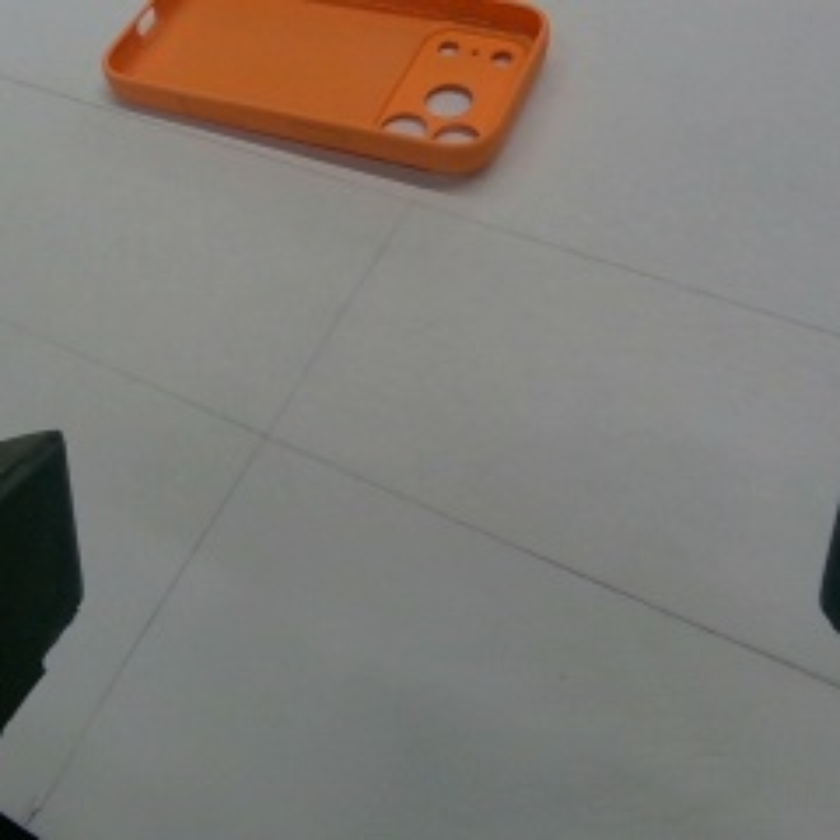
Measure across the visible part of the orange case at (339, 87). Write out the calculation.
Physical size ≈ 15.0 cm
Edge pixels: (113, 87), (530, 87)
Size in the image = 530 − 113 = 417 px
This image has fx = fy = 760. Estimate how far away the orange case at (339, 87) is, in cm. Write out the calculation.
Distance = focal length × physical size ÷ size in the image = 760 × 15.0 ÷ 417 = 27.3 cm
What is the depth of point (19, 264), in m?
0.252
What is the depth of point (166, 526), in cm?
20.4
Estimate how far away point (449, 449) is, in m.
0.206
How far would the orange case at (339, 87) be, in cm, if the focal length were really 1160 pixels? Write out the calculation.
Distance = focal length × physical size ÷ size in the image = 1160 × 15.0 ÷ 417 = 41.7 cm
